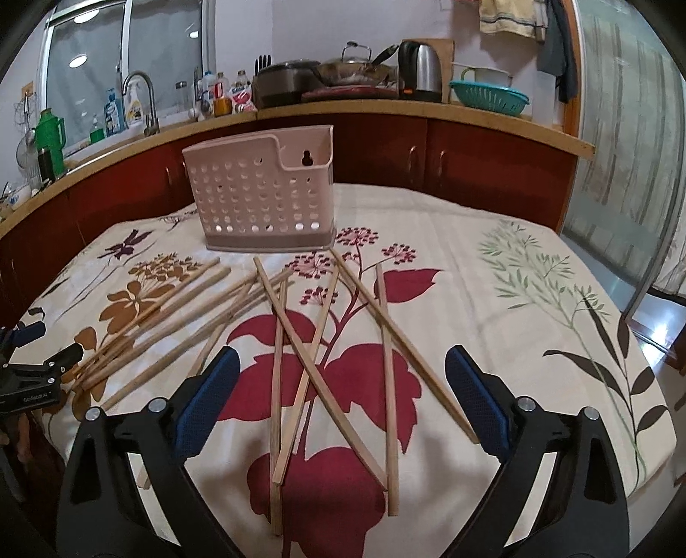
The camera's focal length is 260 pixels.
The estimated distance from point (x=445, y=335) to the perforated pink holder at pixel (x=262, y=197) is 0.24 metres.
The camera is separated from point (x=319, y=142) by 0.30 metres.
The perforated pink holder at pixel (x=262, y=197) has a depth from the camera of 0.29 metres.
